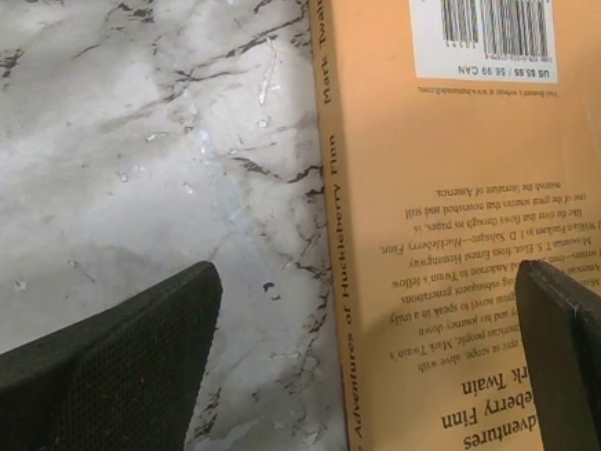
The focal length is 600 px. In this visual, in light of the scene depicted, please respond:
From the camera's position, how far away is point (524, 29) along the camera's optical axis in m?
0.188

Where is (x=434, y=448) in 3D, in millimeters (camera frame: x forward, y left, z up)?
(171, -39, -65)

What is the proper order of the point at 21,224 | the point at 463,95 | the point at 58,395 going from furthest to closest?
the point at 463,95 > the point at 21,224 > the point at 58,395

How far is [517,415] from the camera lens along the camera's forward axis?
0.182 m

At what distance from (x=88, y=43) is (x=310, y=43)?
0.062 meters

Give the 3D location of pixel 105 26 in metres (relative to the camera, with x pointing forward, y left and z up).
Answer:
(0.163, 0.050, 0.052)

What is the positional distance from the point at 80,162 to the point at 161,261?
0.032 metres

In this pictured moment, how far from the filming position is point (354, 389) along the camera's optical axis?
17.0 centimetres

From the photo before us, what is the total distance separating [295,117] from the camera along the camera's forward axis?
182 mm

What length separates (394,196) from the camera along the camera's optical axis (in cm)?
17.0

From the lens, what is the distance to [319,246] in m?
0.183

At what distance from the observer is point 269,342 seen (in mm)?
176

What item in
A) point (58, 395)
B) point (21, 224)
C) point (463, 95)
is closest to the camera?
point (58, 395)

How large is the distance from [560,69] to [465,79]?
0.041 meters

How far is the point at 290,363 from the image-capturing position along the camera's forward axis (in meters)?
0.178

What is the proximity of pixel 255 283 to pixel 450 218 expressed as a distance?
60mm

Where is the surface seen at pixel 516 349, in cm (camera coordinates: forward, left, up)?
(18.3, -6.8, -3.9)

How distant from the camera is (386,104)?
17.0 cm

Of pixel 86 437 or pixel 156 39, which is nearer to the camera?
pixel 86 437

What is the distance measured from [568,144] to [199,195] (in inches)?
4.82

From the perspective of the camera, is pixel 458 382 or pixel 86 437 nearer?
pixel 86 437

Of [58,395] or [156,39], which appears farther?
[156,39]

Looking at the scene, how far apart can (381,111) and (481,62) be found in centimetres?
4.1
